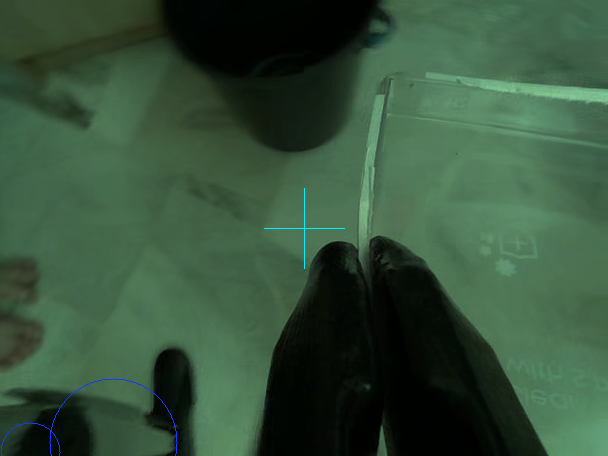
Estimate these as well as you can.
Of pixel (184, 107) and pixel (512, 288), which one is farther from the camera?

pixel (184, 107)

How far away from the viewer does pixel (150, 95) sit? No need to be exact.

84 centimetres

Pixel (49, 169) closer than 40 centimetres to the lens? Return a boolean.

false

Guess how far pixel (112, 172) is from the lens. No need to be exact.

83 centimetres

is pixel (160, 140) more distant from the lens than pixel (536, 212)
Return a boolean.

true

